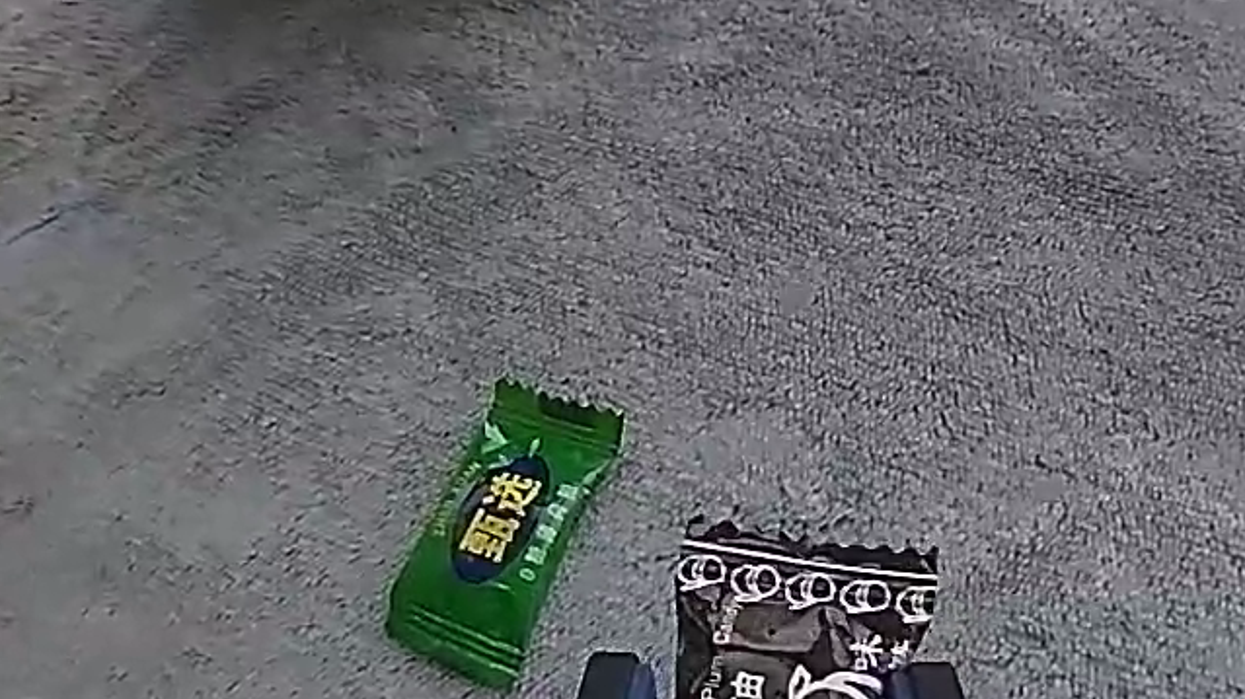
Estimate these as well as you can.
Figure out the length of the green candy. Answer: 4.8 centimeters.
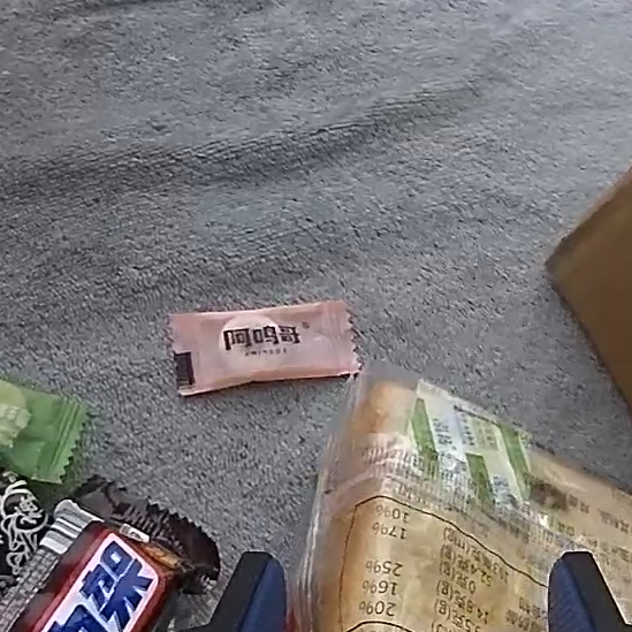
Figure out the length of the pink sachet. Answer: 4.9 centimeters.
